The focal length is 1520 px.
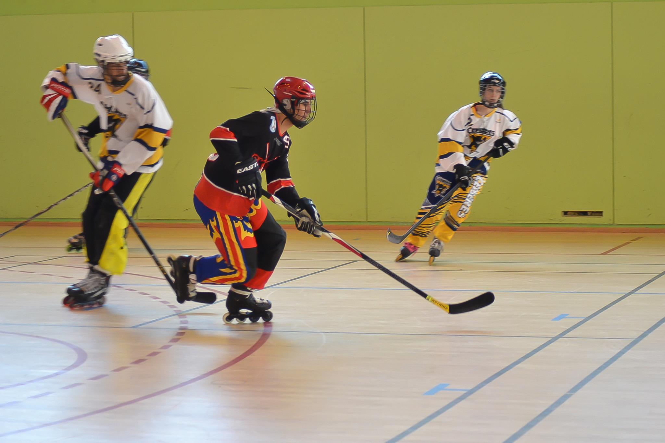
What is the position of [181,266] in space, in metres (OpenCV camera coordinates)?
(-0.73, 0.22, 7.33)

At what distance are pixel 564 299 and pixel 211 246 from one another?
5.61m

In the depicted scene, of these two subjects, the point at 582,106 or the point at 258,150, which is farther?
the point at 582,106

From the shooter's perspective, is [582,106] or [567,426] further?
[582,106]

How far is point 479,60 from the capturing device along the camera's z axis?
15805mm

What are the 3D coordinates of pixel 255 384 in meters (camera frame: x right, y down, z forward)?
(-0.27, 0.58, 5.40)

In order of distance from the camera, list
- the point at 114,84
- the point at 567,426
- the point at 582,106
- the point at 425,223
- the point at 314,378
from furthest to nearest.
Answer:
the point at 582,106
the point at 425,223
the point at 114,84
the point at 314,378
the point at 567,426

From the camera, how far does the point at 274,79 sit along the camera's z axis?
1684cm

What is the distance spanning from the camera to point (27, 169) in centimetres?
1783

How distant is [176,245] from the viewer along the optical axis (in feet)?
45.5

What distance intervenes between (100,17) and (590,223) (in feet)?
19.6

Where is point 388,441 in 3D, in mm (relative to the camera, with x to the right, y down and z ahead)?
(157, 616, 4250)

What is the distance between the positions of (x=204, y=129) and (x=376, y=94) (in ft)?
6.74

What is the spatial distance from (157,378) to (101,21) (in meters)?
12.1

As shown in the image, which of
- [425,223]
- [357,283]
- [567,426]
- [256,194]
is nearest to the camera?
[567,426]

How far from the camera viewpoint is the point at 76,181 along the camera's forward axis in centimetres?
1767

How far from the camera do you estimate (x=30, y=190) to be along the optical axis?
17.8 metres

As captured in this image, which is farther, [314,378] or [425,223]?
[425,223]

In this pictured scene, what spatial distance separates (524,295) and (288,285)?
5.21ft

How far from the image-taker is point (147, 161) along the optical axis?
861 cm

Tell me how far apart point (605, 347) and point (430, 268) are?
192 inches

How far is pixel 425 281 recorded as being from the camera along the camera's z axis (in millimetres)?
9797

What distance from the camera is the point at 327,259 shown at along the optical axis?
12148mm
